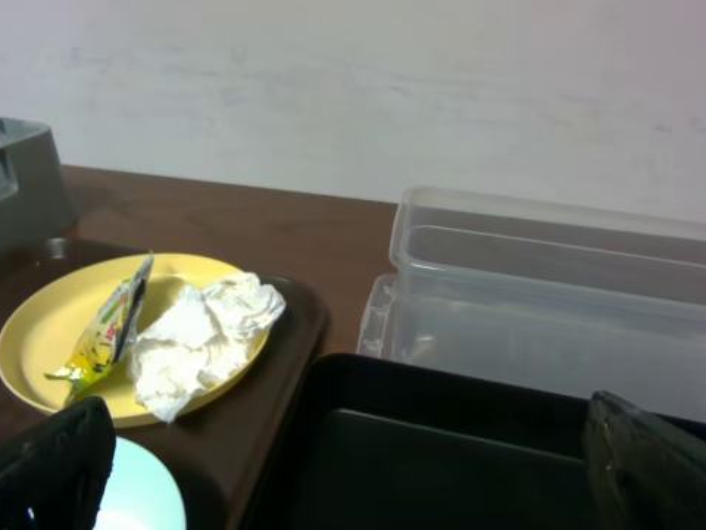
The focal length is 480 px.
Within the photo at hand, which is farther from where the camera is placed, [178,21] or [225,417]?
[178,21]

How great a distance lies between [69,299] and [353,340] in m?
0.23

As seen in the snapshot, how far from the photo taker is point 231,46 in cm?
54.9

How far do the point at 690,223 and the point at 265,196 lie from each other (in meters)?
0.53

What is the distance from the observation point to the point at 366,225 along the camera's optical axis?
1.834 ft

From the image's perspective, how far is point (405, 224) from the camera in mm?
364

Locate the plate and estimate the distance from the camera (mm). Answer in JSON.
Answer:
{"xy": [47, 346], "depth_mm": 330}

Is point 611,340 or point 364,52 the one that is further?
point 364,52

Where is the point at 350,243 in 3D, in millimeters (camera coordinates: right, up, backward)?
(-3, 23, -520)

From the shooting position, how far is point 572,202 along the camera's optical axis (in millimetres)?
597

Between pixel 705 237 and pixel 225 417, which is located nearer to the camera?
pixel 225 417

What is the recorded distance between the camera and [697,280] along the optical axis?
1.265 feet

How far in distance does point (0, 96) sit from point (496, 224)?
25.52 inches

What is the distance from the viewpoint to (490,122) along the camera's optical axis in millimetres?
560

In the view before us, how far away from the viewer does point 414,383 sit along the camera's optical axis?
300mm

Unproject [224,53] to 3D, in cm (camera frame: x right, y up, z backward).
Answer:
(-15.2, 24.8, -55.4)

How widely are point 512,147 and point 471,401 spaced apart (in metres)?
0.37

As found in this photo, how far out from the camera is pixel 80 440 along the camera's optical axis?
0.08 meters
